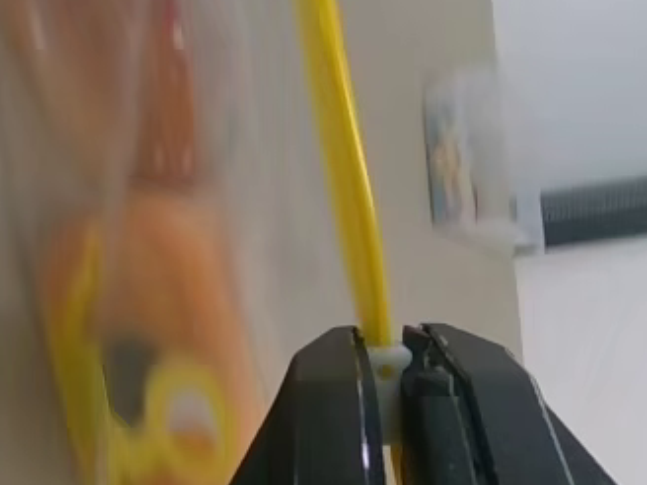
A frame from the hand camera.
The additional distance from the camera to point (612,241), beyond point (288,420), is 742 millimeters.
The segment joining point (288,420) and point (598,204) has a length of 806 millimeters.
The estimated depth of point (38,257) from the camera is 161 millimeters.
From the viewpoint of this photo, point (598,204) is 821 millimeters away.
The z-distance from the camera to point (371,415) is 73 millimeters.
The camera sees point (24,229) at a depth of 160 millimeters.
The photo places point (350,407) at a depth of 73 millimeters.
